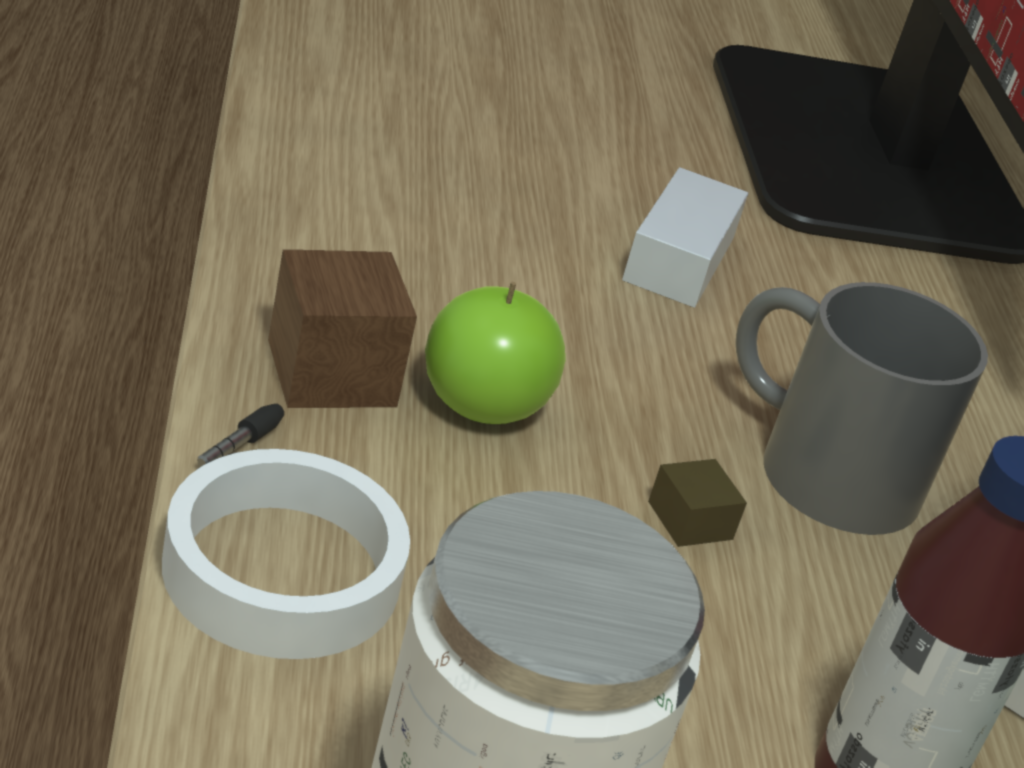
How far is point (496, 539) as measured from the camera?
539mm

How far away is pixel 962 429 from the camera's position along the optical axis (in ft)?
2.889

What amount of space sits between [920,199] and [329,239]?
0.365 m

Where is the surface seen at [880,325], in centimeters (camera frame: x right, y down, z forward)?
(16.8, -2.7, 81.7)

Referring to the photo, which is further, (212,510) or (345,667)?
(212,510)

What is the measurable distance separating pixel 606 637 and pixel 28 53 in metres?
2.383

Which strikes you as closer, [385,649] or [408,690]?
[408,690]

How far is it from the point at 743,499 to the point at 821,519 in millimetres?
52

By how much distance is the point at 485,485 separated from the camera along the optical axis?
76.8cm

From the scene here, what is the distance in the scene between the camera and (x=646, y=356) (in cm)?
87.3

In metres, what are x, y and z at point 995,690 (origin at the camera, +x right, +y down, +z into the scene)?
(0.166, 0.105, 0.614)

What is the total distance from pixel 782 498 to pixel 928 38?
1.204 ft

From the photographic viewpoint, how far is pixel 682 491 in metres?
0.758

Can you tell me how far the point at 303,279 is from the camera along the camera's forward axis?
2.540 feet

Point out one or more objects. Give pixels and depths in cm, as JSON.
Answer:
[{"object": "block", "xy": [341, 329], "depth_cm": 76.3}, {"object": "mug", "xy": [860, 412], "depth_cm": 76.1}]

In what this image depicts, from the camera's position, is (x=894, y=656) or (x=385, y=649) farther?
(x=385, y=649)

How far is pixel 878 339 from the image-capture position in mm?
821

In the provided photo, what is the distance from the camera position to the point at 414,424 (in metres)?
0.791
